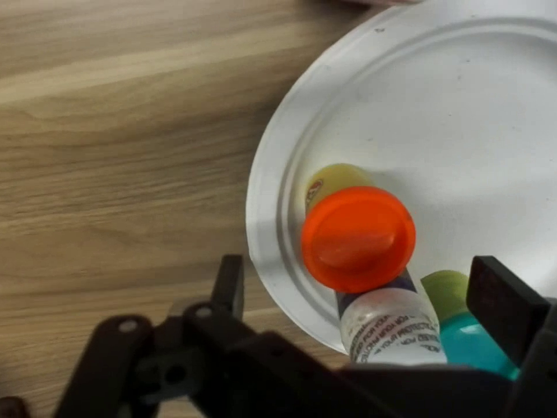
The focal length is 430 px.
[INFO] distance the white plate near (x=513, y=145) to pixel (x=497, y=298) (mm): 113
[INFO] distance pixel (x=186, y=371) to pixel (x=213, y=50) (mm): 152
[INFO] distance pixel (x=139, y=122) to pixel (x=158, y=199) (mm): 44
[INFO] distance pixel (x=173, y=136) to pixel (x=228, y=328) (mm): 143
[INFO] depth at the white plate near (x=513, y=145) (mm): 221
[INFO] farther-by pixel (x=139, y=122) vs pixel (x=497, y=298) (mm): 83
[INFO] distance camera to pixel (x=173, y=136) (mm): 226
